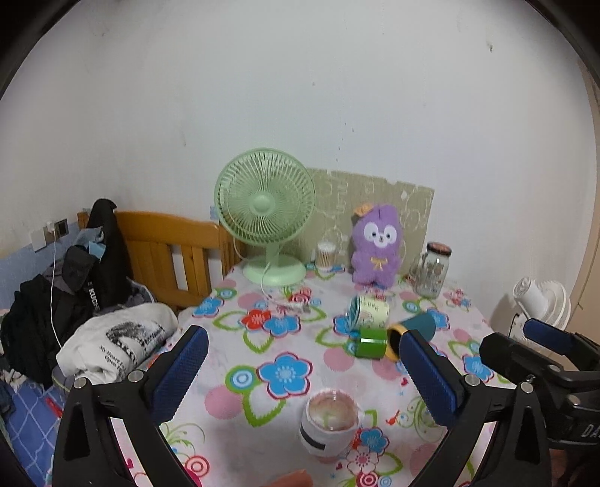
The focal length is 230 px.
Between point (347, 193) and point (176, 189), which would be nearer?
point (347, 193)

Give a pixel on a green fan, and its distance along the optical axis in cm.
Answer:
[266,214], 45.9 cm

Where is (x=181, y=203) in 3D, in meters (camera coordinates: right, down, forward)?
(-0.412, -0.199, 0.697)

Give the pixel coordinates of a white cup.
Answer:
(330,423)

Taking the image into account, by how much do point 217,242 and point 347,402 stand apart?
0.613m

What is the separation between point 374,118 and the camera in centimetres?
53.0

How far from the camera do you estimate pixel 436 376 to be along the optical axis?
7.0 cm

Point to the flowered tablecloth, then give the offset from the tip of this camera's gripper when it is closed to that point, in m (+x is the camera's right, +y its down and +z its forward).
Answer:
(263, 360), offset (-0.064, 0.127, 0.220)

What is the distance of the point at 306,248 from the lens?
708mm

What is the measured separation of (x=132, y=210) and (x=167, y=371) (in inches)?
36.57

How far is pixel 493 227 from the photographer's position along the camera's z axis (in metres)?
0.579

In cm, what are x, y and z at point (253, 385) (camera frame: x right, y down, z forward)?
(-7.2, 18.4, 30.2)

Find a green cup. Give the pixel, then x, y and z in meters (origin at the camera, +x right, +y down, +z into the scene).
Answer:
(371, 343), at (0.114, 0.133, 0.347)

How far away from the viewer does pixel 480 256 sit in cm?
62.5

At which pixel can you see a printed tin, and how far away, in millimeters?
(369, 311), 403 millimeters

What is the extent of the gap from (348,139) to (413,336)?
23.82 inches

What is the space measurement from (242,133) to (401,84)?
1.615 ft

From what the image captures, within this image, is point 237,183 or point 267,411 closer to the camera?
point 267,411

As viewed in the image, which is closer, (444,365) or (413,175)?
(444,365)

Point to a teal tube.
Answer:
(416, 325)

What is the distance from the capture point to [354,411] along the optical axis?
0.679 ft

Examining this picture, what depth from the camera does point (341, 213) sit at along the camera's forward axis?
0.654 meters

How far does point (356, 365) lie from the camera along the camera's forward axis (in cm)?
35.0
